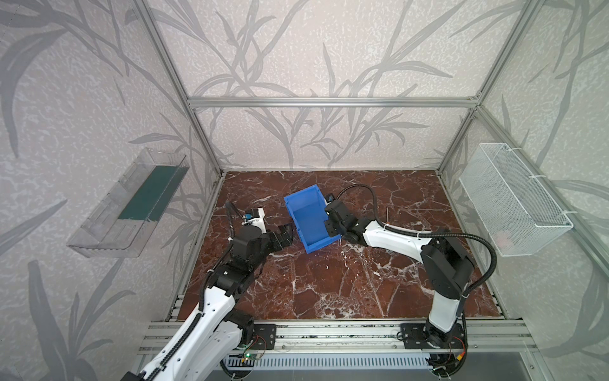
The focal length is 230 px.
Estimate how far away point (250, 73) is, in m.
0.896
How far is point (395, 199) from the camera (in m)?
1.122
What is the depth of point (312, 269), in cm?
90.2
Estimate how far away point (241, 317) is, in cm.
66.9
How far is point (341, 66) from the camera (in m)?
0.879
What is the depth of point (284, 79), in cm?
91.4
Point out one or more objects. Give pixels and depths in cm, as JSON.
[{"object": "green circuit board", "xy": [253, 356], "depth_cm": 71.5}, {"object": "aluminium frame horizontal bar", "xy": [456, 102], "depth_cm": 95.6}]
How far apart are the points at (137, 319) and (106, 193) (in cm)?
41.0
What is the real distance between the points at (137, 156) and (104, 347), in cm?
53.3
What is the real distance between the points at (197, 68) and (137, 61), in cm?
19.0
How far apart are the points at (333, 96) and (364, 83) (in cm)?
13.1
